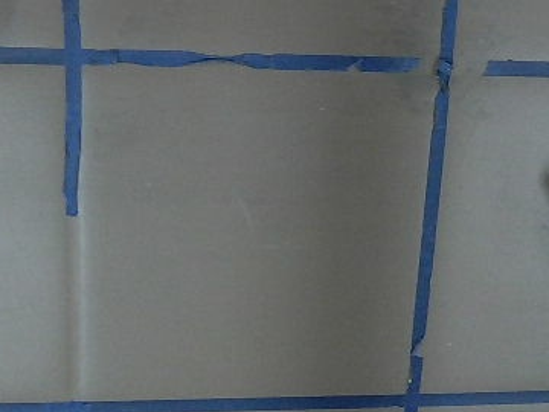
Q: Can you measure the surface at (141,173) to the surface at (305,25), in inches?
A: 5.6 in
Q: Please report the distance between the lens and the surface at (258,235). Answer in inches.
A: 18.8 in
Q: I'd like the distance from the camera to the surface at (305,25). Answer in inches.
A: 17.6 in
